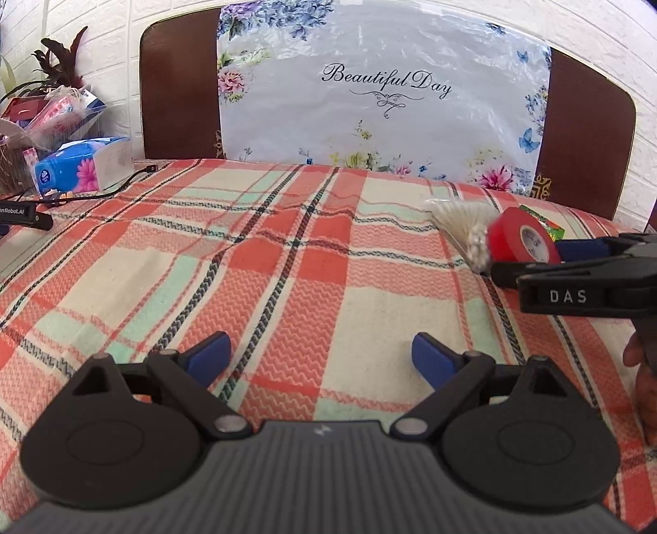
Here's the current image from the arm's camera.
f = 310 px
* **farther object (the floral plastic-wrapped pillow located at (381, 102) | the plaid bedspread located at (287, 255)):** The floral plastic-wrapped pillow
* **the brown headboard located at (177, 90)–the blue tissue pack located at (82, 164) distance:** 7 in
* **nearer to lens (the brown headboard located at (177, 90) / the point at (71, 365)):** The point at (71, 365)
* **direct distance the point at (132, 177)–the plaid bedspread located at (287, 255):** 11 in
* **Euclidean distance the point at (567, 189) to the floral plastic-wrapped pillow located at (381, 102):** 12 in
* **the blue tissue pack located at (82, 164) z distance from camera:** 11 in
